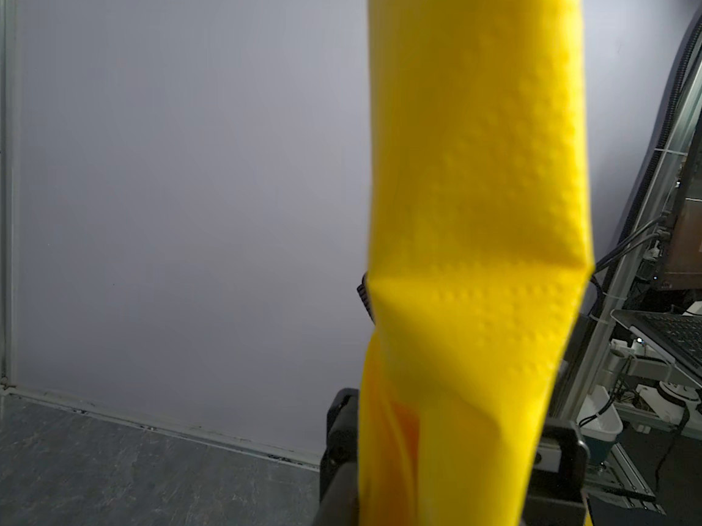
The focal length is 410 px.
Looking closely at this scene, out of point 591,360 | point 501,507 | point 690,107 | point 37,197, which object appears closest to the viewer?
point 501,507

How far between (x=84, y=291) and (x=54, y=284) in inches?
2.05

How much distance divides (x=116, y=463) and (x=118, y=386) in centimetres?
16.6

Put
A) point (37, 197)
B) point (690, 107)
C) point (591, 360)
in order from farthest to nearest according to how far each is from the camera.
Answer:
point (37, 197)
point (591, 360)
point (690, 107)

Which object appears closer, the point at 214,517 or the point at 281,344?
the point at 214,517

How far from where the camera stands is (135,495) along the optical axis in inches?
25.68

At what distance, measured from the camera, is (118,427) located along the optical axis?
2.493 feet

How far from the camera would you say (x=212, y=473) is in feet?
2.32

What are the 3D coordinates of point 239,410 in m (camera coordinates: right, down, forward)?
(-0.198, 0.255, 0.807)

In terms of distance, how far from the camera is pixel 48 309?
2.656 ft

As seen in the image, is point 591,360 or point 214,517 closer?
point 214,517

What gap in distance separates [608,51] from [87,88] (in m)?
0.80

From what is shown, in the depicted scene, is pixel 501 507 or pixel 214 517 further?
pixel 214 517

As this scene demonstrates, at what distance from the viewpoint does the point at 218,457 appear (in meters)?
0.74

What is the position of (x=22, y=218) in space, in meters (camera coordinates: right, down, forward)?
(-0.537, -0.071, 0.770)

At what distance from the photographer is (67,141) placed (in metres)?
0.72

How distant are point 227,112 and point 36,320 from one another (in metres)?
0.50

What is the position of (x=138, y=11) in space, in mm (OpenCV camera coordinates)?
(-308, -349, 653)

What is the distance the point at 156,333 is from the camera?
31.11 inches

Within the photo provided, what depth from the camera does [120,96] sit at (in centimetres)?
69.0

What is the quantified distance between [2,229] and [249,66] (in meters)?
0.49

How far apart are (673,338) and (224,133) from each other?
76.3 cm

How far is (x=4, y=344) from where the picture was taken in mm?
830
